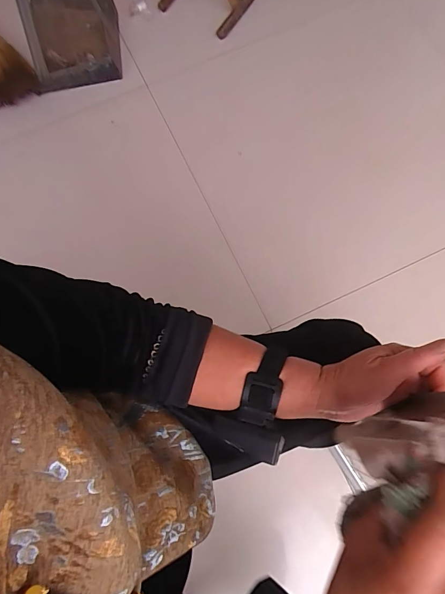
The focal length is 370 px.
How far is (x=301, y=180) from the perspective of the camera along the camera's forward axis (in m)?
1.506

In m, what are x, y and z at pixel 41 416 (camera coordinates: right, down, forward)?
(-0.094, 0.063, 0.190)

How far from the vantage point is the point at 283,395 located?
331 millimetres

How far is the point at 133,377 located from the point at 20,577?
0.562ft

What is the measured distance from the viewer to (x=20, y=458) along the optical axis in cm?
18.7

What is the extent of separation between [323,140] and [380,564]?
1.441m

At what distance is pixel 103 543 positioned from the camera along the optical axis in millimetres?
219

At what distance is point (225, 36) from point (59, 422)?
4.443 feet

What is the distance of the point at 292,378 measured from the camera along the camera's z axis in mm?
334

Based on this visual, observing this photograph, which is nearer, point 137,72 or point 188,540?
point 188,540

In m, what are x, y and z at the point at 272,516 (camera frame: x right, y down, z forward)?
(0.119, 0.515, 0.822)

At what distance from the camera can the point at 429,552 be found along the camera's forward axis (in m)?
0.179

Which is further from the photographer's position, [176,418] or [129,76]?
[129,76]

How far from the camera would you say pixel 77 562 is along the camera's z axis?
0.220 metres

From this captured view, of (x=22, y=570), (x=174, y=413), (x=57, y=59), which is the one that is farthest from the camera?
(x=57, y=59)

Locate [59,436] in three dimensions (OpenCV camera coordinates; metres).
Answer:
(-0.088, 0.076, 0.197)

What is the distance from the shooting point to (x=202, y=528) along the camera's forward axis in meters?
0.354

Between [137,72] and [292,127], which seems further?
[292,127]

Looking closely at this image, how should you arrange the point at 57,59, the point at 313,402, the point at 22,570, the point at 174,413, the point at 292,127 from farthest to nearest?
the point at 292,127 > the point at 57,59 > the point at 174,413 > the point at 313,402 > the point at 22,570

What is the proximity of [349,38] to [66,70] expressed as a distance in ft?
2.999

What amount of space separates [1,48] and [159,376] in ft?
4.332

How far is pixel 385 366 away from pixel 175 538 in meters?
0.242

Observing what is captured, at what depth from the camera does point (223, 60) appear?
1247mm
